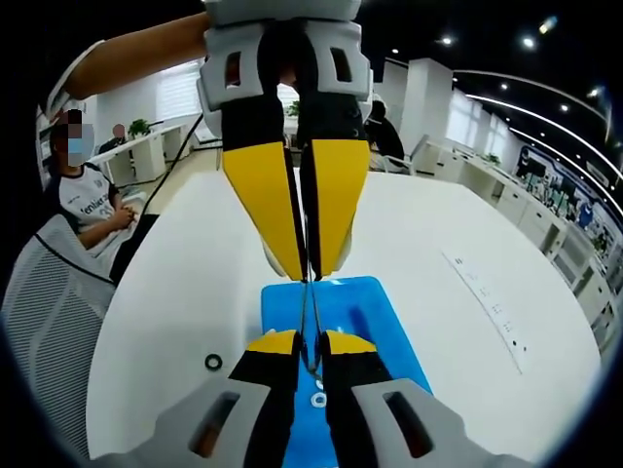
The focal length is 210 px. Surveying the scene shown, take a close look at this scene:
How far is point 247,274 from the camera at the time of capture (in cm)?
26.6

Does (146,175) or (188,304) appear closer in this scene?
(188,304)

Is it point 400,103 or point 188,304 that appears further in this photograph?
point 400,103

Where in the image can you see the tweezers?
(310, 306)

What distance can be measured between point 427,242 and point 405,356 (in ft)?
0.94

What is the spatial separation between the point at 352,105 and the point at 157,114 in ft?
16.91

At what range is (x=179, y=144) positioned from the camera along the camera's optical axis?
306.1 centimetres

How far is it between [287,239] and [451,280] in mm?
332

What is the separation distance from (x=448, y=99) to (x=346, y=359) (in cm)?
502.0

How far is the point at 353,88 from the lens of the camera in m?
0.07

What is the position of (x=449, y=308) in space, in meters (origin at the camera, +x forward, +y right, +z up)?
(0.238, 0.196, -0.102)

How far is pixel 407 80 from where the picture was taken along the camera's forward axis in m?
3.08

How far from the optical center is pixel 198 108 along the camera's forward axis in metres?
3.17

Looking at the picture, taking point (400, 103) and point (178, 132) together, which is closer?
point (178, 132)

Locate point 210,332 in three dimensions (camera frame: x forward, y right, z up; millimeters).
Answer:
(188, -113, -104)

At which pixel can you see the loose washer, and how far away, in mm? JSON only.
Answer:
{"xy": [213, 362], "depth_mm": 162}

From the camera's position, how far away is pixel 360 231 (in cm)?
37.6

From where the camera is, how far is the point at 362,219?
0.41 meters

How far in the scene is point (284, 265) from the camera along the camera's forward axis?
0.219ft
